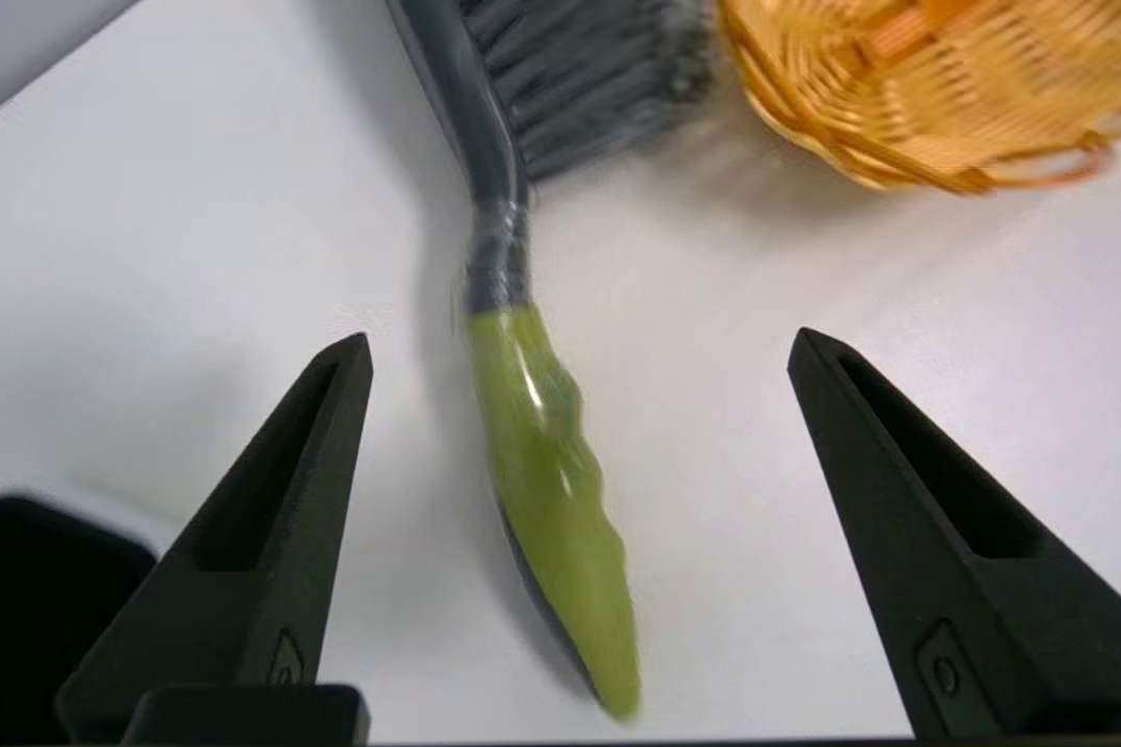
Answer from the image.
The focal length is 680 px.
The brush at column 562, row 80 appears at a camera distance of 7 in.
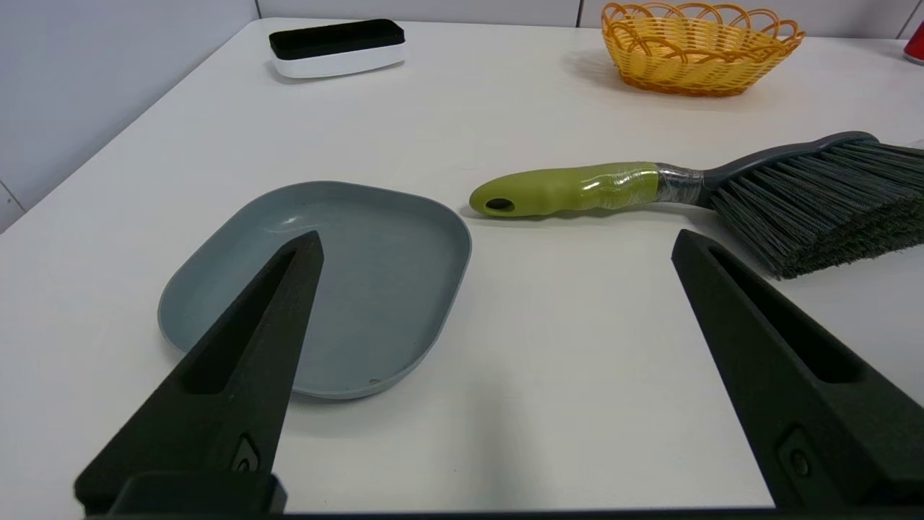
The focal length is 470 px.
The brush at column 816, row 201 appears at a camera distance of 10 in.
